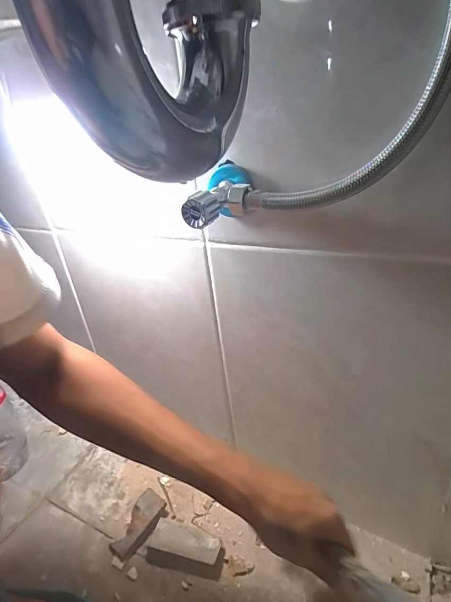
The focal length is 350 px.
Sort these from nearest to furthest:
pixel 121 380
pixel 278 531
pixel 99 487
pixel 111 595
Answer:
pixel 278 531 → pixel 121 380 → pixel 111 595 → pixel 99 487

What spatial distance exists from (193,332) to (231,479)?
0.579ft

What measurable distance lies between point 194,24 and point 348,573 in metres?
0.417

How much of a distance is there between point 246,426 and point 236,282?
214mm

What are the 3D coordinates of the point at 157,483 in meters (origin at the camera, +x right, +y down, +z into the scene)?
(-0.101, 0.273, 0.525)

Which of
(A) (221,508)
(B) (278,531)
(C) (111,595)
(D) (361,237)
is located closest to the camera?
(D) (361,237)

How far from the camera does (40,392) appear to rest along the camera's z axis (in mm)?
348

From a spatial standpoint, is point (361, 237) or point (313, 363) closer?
point (361, 237)

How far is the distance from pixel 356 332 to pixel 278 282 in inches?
3.39

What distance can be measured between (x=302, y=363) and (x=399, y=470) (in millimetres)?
155

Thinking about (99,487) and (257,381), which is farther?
(99,487)

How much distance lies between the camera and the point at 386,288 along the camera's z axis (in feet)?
0.961

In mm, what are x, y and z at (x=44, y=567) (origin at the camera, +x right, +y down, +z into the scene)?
(-229, 337, 444)

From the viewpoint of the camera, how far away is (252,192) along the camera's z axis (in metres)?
0.287

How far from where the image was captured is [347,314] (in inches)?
12.70

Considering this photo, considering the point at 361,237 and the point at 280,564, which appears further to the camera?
the point at 280,564

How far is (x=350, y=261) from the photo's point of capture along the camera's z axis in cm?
29.9

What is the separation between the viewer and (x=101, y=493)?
52.4 centimetres

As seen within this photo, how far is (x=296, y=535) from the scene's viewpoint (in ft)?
1.040

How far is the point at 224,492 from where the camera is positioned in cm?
32.1

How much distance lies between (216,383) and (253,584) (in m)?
0.230

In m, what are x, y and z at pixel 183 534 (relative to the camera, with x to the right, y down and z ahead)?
(-0.052, 0.293, 0.442)

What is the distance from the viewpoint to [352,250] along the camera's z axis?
0.294 meters
